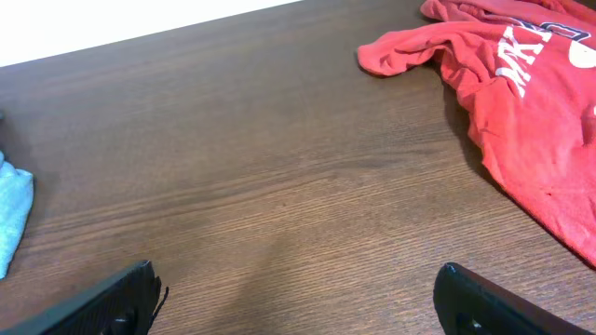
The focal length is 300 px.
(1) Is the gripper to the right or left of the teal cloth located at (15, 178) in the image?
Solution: right
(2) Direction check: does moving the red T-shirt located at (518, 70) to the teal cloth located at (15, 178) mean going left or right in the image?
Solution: left
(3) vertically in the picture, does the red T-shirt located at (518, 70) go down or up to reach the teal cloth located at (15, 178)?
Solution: down
